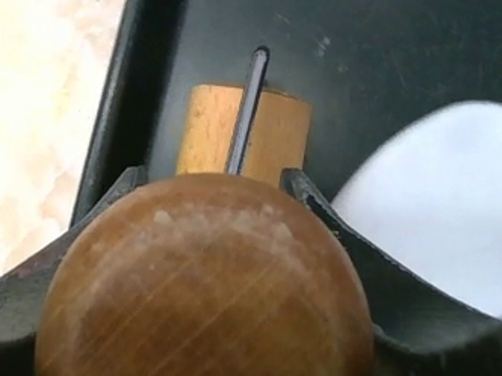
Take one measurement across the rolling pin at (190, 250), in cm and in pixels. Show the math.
True span ≈ 2.8 cm
Edges: (68, 250), (343, 250)
Apparent span = 343 − 68 = 275 px
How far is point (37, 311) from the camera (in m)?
0.074
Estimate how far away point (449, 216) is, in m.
0.227
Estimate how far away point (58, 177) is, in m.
0.239
